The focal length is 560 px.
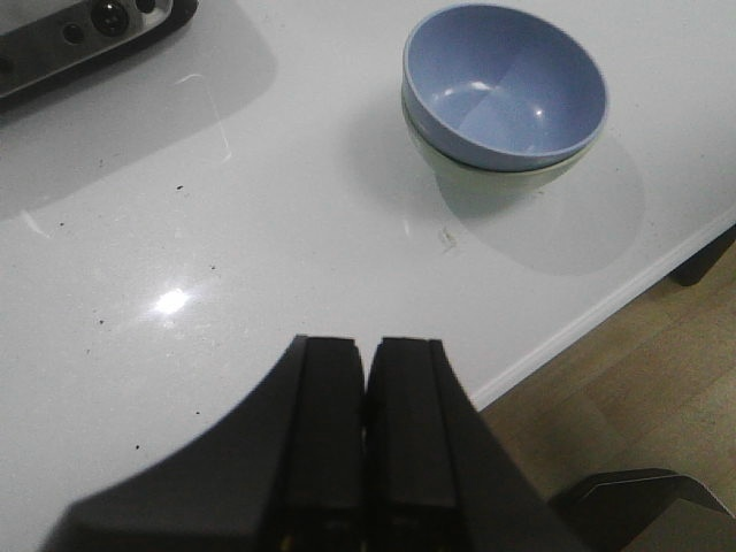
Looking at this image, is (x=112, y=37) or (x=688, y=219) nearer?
(x=688, y=219)

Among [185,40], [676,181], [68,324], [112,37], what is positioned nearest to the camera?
[68,324]

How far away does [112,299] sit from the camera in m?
0.376

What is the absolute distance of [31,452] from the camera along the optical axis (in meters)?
0.331

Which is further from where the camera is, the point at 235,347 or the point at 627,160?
the point at 627,160

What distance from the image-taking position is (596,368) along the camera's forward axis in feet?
3.649

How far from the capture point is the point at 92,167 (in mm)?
432

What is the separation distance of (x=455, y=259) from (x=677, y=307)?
979mm

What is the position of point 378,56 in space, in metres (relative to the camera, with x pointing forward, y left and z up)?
(0.473, -0.008, 0.162)

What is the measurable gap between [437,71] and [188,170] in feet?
0.646

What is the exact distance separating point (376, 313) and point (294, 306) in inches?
2.11

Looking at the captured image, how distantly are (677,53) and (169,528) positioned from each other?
1.688 feet

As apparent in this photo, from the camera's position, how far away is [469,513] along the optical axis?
0.222 feet

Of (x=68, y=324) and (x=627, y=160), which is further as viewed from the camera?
(x=627, y=160)

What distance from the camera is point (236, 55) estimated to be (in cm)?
48.4

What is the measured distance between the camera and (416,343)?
112 mm

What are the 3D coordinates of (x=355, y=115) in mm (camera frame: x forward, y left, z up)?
(443, 10, 106)

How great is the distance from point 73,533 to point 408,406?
0.161 ft

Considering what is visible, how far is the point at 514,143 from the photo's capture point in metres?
0.402

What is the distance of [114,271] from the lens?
0.386 meters

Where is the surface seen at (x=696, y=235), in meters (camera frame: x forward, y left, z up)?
(0.377, -0.217, 0.010)

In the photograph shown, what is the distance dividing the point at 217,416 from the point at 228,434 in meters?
0.276

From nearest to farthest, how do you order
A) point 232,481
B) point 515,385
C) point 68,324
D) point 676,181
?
point 232,481 < point 515,385 < point 68,324 < point 676,181
